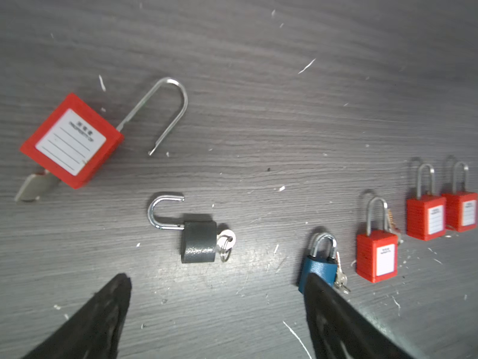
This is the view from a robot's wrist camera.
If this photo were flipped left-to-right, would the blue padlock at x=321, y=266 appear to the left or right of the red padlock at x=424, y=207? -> Right.
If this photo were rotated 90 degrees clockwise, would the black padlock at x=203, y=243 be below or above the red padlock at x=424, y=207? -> Above.
